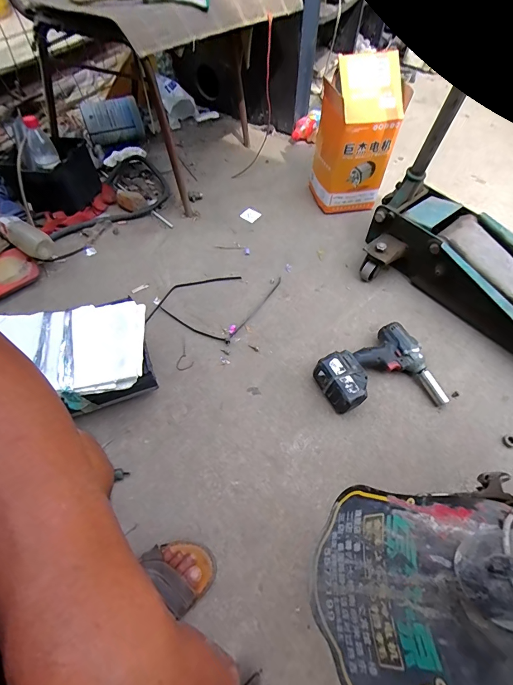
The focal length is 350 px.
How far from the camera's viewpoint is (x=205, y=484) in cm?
65.1

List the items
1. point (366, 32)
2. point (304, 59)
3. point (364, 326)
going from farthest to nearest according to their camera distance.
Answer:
point (366, 32) > point (304, 59) > point (364, 326)

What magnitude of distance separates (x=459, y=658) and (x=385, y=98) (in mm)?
1013

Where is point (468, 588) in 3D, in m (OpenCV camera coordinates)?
(0.180, 0.208, 0.296)

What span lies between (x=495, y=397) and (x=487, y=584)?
56.6cm

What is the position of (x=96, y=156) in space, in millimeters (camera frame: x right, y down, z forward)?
(-544, -632, 1188)

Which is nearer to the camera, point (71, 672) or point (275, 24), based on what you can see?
point (71, 672)

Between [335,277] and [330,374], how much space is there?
32.6 cm

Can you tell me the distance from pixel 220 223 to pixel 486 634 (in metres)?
0.983

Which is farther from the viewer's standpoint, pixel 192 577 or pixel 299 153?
pixel 299 153

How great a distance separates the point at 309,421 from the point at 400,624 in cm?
39.2

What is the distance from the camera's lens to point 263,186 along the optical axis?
3.688ft

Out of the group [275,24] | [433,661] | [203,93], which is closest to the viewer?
[433,661]

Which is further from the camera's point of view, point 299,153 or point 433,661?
point 299,153

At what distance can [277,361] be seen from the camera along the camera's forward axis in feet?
2.578

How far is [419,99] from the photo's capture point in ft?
4.546

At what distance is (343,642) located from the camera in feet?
1.267

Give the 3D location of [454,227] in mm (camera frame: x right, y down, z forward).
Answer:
(459, -265, 807)

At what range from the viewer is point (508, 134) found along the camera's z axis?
1210 mm

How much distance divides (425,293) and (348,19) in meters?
1.092

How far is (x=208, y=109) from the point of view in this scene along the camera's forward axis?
4.167ft

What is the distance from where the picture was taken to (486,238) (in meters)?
0.806

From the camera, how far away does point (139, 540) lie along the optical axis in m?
0.596
